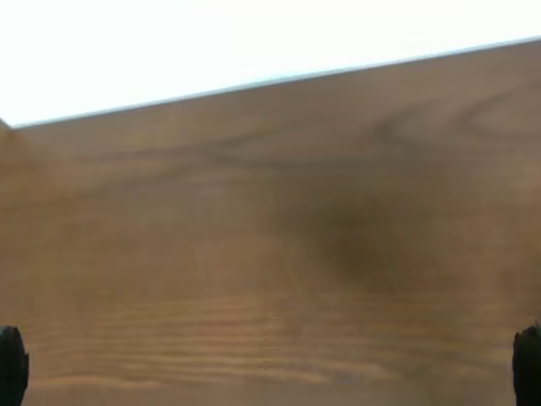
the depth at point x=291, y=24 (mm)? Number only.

510

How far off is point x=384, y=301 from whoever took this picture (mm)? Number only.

435

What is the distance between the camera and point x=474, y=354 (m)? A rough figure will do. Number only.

0.39

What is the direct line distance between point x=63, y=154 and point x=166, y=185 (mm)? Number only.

179

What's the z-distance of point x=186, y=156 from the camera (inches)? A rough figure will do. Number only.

23

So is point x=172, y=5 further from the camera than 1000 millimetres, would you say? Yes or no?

No.

